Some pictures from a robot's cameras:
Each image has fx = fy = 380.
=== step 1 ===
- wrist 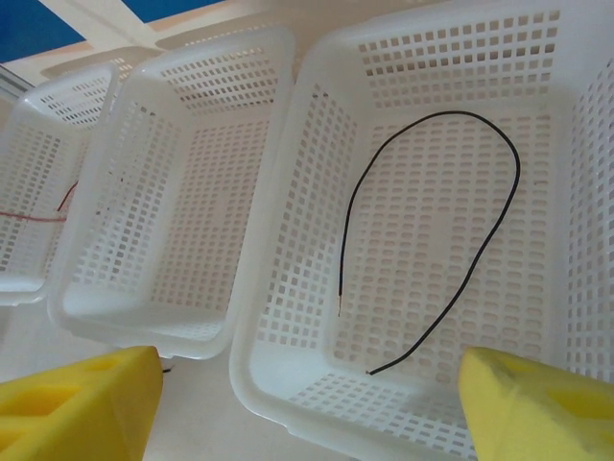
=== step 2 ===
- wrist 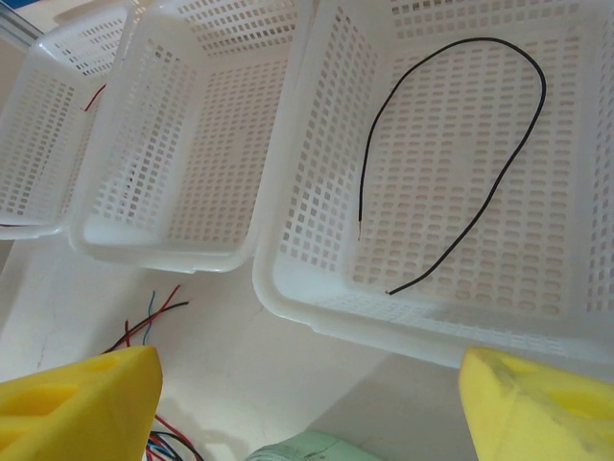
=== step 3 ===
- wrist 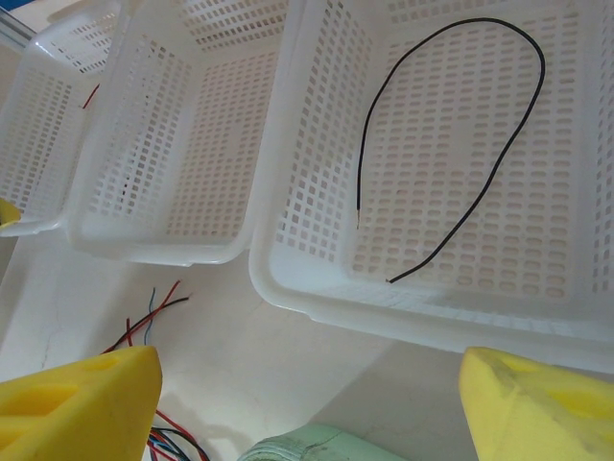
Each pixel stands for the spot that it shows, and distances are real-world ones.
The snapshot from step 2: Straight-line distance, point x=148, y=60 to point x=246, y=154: 0.185m.
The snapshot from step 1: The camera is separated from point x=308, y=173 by 0.360m.
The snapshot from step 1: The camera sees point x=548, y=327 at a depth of 0.294m.
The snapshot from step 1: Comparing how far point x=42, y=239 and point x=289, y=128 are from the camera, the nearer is point x=289, y=128.
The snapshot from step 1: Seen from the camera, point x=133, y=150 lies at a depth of 0.502m.
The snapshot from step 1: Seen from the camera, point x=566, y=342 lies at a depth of 0.277m.
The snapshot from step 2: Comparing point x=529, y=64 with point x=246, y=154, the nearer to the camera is point x=529, y=64.
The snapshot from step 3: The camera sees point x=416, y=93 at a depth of 0.379m.
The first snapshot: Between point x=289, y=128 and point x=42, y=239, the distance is 0.529m.
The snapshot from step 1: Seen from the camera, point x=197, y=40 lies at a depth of 0.492m.
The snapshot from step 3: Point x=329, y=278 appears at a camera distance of 0.341m.
